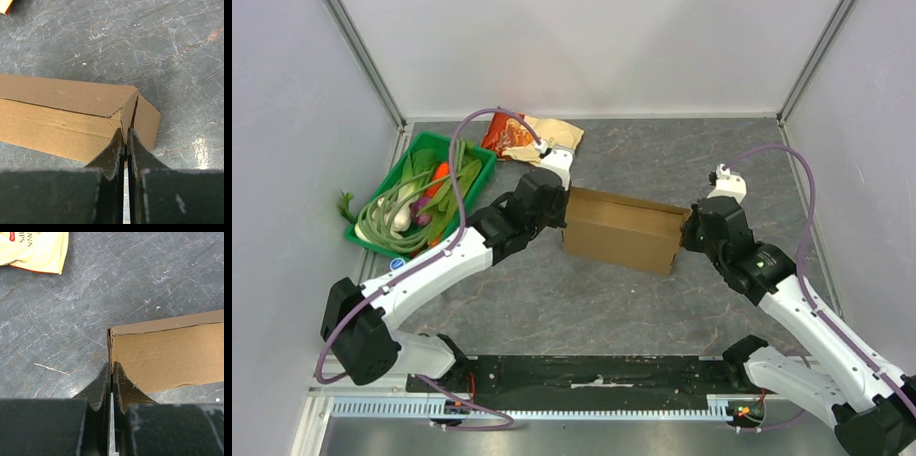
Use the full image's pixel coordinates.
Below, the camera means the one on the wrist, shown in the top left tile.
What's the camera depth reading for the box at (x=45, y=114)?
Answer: approx. 17.1 cm
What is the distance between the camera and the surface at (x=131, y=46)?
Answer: approx. 34.4 cm
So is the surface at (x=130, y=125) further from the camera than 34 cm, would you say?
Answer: no
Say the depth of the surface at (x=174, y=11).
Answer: approx. 32.3 cm
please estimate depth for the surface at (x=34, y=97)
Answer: approx. 18.1 cm
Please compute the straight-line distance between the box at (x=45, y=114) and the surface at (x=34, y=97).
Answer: approx. 2.2 cm
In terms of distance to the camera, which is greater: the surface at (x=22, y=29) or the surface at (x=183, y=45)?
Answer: the surface at (x=22, y=29)
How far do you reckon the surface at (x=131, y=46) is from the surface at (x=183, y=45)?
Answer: approx. 9.0 cm
